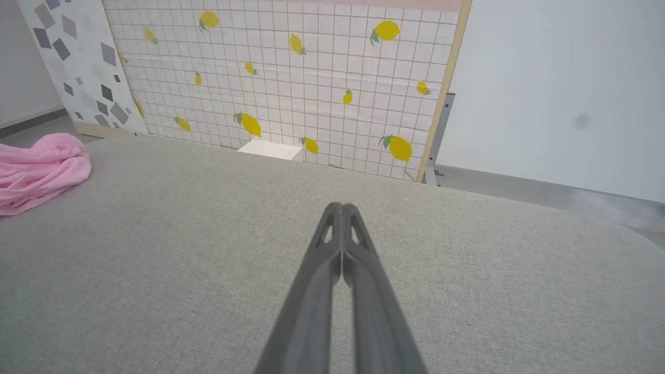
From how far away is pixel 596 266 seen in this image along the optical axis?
280 mm

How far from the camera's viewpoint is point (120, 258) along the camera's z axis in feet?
0.865

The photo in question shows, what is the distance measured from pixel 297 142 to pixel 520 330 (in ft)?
2.919

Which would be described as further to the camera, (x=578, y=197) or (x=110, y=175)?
(x=578, y=197)

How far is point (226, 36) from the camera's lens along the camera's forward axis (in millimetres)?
853

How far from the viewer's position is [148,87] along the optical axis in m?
1.052

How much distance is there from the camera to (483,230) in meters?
0.322

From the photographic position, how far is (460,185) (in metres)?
1.073

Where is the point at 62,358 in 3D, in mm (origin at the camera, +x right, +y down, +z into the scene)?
(-211, 135, 185)

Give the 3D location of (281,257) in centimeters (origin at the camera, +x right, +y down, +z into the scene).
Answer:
(-5.4, 7.6, 27.0)

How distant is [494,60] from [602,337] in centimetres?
86.0

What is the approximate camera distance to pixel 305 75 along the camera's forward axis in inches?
33.63

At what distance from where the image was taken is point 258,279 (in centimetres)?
24.8

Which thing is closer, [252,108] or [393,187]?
[393,187]

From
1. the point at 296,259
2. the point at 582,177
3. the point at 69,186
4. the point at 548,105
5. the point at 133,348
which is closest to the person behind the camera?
the point at 133,348

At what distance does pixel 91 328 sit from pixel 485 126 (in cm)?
110.4

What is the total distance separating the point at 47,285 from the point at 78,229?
8.0 centimetres

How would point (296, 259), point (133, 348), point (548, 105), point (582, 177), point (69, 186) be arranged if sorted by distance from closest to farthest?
point (133, 348), point (296, 259), point (69, 186), point (548, 105), point (582, 177)

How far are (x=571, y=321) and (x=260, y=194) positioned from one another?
36.7 centimetres

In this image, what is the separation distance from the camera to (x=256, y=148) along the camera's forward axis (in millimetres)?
982

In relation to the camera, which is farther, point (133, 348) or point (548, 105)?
point (548, 105)

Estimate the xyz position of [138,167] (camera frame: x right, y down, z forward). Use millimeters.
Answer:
(-321, -30, 418)

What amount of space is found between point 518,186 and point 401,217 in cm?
94.1
